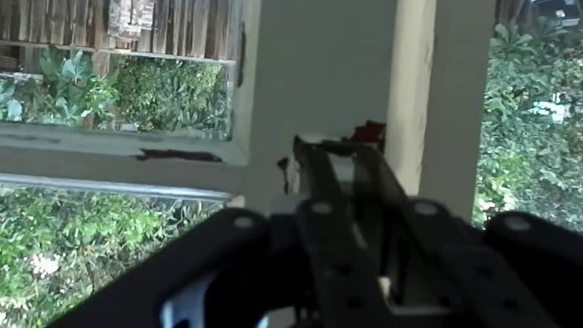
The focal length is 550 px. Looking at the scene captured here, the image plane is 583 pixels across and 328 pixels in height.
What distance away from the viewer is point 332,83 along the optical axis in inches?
7.24

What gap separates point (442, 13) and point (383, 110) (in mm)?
127

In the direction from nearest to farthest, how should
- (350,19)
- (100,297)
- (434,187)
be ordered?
(100,297) < (350,19) < (434,187)

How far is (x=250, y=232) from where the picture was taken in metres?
0.117

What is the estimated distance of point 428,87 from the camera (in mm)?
287

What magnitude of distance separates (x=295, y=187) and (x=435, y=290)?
0.082 metres

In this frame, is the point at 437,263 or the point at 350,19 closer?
the point at 437,263

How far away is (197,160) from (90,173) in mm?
37

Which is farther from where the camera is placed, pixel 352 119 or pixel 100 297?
pixel 352 119

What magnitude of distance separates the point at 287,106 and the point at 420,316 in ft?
0.323

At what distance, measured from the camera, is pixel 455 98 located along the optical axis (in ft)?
0.967

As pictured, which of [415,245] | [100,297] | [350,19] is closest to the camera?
[100,297]

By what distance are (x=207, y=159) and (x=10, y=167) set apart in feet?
0.222

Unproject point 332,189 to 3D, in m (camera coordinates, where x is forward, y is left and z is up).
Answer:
(0.140, -0.010, -0.006)

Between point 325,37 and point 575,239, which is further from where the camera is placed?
point 325,37

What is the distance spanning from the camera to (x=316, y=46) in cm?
18.2

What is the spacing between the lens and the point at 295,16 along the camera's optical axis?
0.590 feet

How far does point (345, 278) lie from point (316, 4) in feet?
0.360

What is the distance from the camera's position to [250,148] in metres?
0.184

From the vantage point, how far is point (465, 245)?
0.110 meters

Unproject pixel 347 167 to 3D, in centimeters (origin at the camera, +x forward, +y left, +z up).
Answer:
(17.5, -1.7, -0.1)

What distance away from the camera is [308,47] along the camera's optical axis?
7.14 inches

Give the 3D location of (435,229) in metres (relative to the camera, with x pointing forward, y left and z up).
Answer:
(0.123, -0.031, -0.014)
